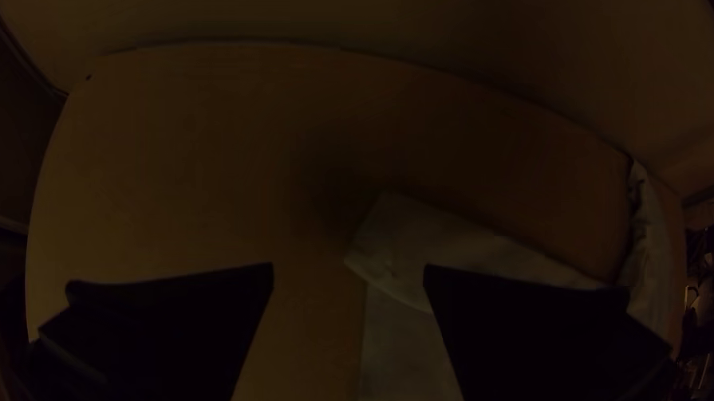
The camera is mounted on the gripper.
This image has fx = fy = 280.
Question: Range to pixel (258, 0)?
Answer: 0.158m

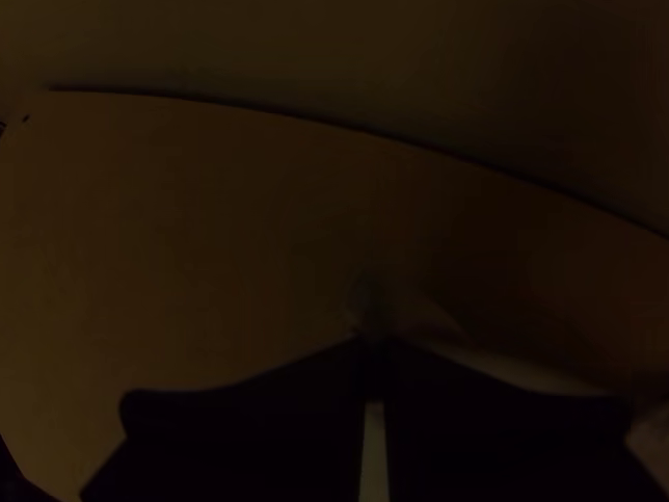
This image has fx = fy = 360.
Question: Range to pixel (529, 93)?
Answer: 0.167m

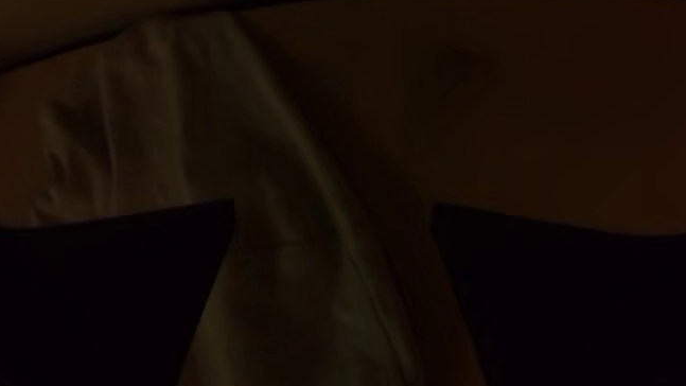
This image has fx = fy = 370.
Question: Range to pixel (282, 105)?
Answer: 0.170m

